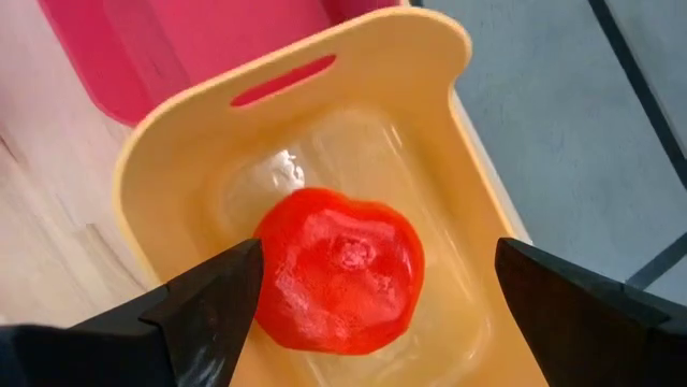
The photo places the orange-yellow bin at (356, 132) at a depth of twenty centimetres.
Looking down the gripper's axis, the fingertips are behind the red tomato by three centimetres.
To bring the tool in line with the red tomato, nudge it left.
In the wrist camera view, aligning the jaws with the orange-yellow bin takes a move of one centimetre to the left and two centimetres up.
